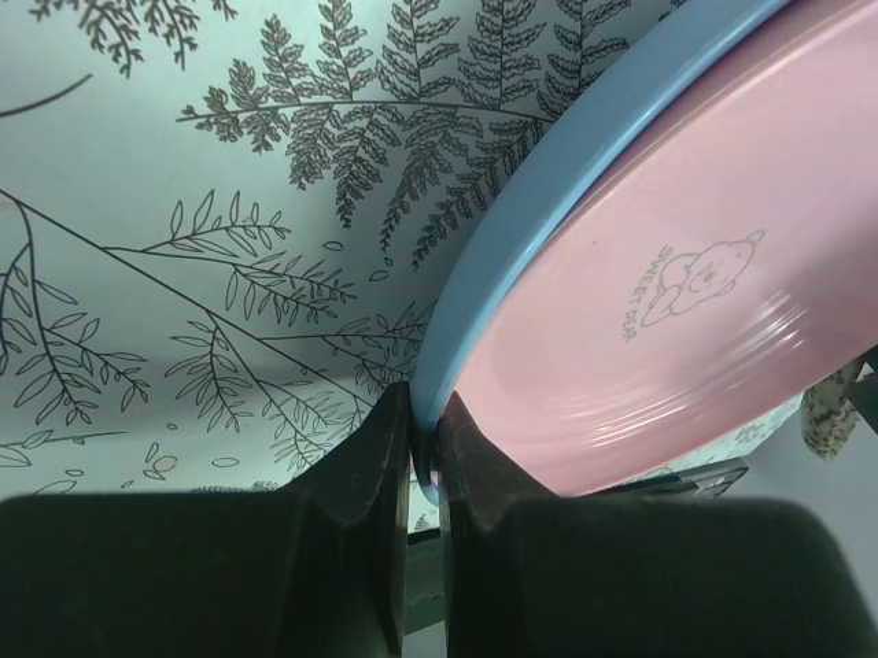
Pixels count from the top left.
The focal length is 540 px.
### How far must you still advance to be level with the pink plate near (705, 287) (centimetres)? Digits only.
4.1

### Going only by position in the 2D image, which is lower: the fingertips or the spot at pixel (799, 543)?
the spot at pixel (799, 543)

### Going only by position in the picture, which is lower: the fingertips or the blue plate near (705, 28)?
the fingertips

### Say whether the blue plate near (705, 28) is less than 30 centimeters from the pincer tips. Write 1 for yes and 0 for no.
1

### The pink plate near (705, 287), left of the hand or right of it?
right

